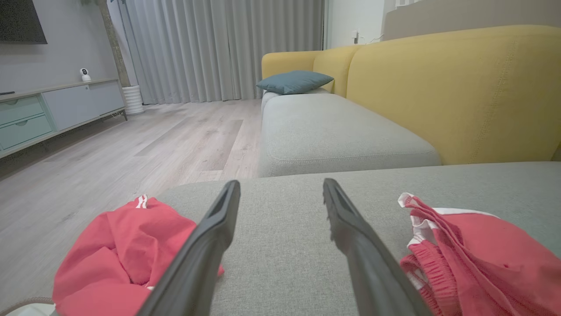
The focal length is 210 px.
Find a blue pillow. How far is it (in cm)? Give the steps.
Pixel: (292, 82)
Opposite edges: (256, 85), (333, 79)
Apparent size = √((333 − 256)² + (85 − 79)²) = 77 px
Actual size ≈ 64.7 cm
Depth = focal length × actual size ÷ apparent size = 210 × 64.7 ÷ 77 = 176.5 cm
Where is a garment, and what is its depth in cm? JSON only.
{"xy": [482, 271], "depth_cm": 15.3}
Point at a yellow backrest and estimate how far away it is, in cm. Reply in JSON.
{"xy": [464, 84], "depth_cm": 59.6}
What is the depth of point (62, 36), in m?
2.062
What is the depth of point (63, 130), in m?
1.741
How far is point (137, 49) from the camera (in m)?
3.217
